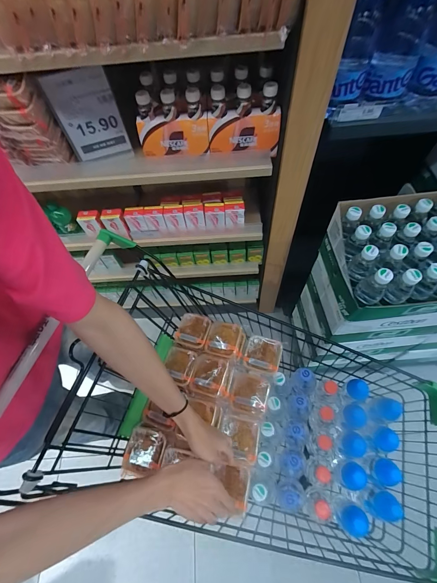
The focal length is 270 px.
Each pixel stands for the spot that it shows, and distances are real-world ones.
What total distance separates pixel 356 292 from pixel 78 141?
31.75 inches

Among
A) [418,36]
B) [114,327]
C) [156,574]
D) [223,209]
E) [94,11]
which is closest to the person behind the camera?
[114,327]

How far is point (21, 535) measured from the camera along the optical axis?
310 mm

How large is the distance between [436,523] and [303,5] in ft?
3.135

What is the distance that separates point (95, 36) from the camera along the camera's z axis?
1.621 ft

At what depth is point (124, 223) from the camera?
36.00 inches

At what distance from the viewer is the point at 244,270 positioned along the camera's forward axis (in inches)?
44.18

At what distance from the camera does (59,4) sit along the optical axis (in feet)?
1.513

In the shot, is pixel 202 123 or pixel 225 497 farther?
pixel 202 123

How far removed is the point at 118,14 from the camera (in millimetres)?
474

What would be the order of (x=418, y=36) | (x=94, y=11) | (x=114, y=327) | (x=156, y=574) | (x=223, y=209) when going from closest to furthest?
(x=114, y=327)
(x=94, y=11)
(x=418, y=36)
(x=223, y=209)
(x=156, y=574)

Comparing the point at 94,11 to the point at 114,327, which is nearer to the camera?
the point at 114,327

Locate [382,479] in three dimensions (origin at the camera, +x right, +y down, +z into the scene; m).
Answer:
(0.358, 0.411, 0.598)

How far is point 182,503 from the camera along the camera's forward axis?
44.2 cm

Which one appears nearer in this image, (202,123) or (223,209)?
(202,123)

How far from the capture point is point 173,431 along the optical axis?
64.5 centimetres

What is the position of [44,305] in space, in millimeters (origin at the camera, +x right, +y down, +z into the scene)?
(-195, 15, 308)

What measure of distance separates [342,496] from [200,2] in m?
1.031

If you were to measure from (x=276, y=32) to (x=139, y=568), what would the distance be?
5.433ft

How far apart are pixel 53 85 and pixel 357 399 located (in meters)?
1.029

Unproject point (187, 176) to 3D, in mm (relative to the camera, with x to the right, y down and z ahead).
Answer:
(-84, -312, 742)

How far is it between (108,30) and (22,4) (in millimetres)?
141

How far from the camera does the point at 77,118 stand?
2.195ft
